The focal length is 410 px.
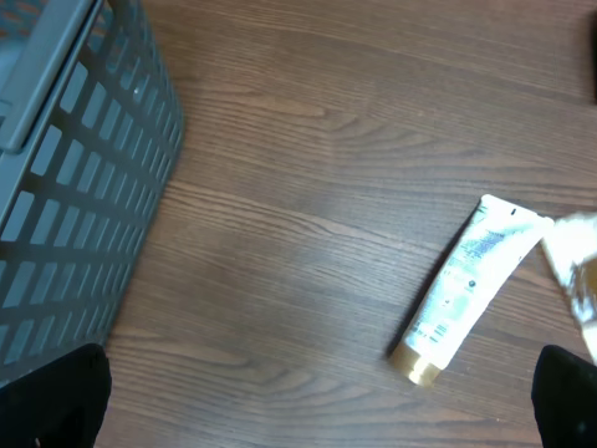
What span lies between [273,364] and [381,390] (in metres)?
0.116

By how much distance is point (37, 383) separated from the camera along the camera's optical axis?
7.4 centimetres

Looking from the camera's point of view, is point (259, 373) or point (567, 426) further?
point (259, 373)

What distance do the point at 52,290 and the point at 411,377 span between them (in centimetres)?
30.6

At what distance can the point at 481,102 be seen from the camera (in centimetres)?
45.8

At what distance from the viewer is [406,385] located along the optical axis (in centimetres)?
41.6

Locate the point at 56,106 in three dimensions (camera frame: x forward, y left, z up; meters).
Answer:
(0.199, 0.117, 0.057)

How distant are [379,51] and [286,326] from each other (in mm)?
332

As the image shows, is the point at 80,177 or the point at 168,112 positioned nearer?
the point at 80,177

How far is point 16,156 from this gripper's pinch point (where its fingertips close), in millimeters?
172

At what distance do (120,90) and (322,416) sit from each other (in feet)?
1.152

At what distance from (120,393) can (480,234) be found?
40.5 cm

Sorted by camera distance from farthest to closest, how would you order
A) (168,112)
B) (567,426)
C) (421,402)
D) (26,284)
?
1. (421,402)
2. (168,112)
3. (26,284)
4. (567,426)

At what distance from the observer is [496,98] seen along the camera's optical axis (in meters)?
0.459

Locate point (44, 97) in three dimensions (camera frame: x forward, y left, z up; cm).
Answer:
(19.2, 11.8, 5.9)

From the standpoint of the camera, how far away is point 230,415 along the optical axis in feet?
1.371

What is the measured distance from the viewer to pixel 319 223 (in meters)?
0.443

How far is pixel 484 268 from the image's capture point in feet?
1.275

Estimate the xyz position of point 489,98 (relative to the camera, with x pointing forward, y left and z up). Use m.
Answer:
(0.459, -0.222, 0.146)

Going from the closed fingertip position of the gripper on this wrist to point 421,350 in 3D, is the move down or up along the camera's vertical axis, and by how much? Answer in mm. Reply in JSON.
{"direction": "down", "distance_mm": 86}

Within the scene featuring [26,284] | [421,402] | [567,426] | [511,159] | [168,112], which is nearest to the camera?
[567,426]

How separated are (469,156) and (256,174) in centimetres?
24.1

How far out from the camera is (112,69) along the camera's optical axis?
0.254m

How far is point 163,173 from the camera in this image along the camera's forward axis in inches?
16.65

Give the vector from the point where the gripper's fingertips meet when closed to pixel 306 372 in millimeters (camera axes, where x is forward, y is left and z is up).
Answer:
(326, -5, -121)

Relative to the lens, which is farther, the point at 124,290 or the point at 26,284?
the point at 124,290

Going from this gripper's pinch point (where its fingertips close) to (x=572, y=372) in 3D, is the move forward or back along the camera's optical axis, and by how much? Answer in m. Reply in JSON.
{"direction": "back", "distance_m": 0.021}
